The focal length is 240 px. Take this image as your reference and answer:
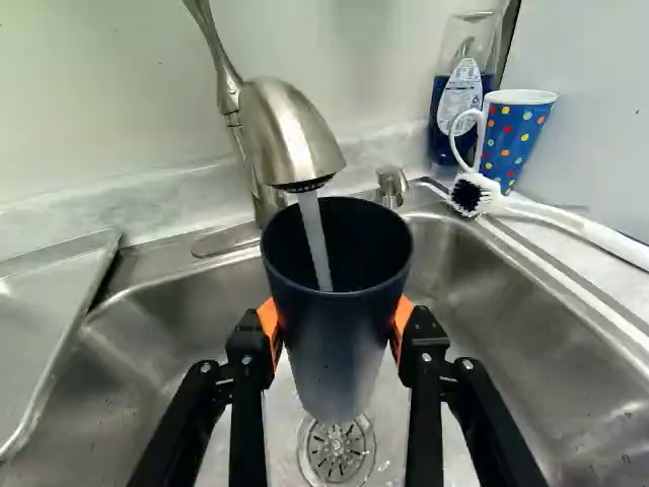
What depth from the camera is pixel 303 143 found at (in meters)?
0.13

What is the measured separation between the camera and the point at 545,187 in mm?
373

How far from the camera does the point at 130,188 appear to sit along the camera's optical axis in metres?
0.37

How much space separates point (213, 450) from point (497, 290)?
1.395 ft

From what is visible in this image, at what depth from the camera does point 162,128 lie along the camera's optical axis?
0.35m

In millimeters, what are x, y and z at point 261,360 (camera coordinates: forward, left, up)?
(125, 38, -56)

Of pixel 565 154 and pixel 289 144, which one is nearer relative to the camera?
pixel 289 144

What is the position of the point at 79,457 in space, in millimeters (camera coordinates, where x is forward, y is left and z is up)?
(235, 262, -210)

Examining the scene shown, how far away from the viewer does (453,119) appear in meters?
0.40

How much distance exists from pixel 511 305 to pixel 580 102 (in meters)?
0.28

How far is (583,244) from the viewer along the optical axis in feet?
1.00

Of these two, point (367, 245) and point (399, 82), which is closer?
point (367, 245)

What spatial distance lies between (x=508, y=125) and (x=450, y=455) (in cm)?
42.6

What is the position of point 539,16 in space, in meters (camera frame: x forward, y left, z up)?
(0.315, -0.283, 0.325)

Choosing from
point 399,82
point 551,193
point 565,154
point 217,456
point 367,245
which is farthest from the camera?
point 399,82

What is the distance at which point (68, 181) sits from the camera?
0.35 meters

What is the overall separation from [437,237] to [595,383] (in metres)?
0.24

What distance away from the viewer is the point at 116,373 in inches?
11.83

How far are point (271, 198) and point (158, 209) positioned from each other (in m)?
0.21

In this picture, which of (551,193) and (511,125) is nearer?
(511,125)

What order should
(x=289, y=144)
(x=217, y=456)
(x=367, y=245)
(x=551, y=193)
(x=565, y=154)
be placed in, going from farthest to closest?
(x=551, y=193), (x=565, y=154), (x=217, y=456), (x=367, y=245), (x=289, y=144)

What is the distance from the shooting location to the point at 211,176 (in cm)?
39.2

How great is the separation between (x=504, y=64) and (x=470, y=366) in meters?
0.50
